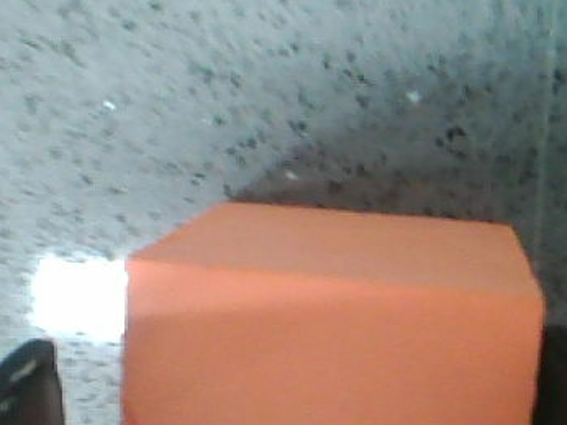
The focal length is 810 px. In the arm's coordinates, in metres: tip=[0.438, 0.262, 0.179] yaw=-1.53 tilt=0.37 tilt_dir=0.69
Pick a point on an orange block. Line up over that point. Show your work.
Orange block: at (328, 365)
Where the gripper would land: (313, 396)
Error right in the picture ≈ 0.003 m
Error up in the picture ≈ 0.005 m
Picture right, in the arm's axes = (cos(yaw), sin(yaw)) = (cos(-1.53), sin(-1.53)) = (0.041, -0.999)
Picture up, in the arm's axes = (-sin(yaw), cos(yaw)) = (0.999, 0.041)
Move = error right · picture right + error up · picture up = 0.003 · (0.041, -0.999) + 0.005 · (0.999, 0.041) = (0.005, -0.003) m
Goal = tip + move = (0.438, 0.262) + (0.005, -0.003) = (0.443, 0.259) m
Distance to move = √(0.005² + (-0.003)²) = 0.006 m
Already lined up (within 0.02 m)? 0.006 < 0.02, so yes
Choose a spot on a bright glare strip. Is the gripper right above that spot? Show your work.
Bright glare strip: at (77, 291)
Where the gripper would land: (313, 396)
Error right in the picture ≈ -0.067 m
Error up in the picture ≈ 0.002 m
Picture right, in the arm's axes = (cos(yaw), sin(yaw)) = (cos(-1.53), sin(-1.53)) = (0.041, -0.999)
Picture up, in the arm's axes = (-sin(yaw), cos(yaw)) = (0.999, 0.041)
Move = error right · picture right + error up · picture up = -0.067 · (0.041, -0.999) + 0.002 · (0.999, 0.041) = (-0.001, 0.067) m
Goal = tip + move = (0.438, 0.262) + (-0.001, 0.067) = (0.437, 0.329) m
Distance to move = √((-0.001)² + 0.067²) = 0.067 m
Lined up (within 0.02 m)? 0.067 ≥ 0.02, so no
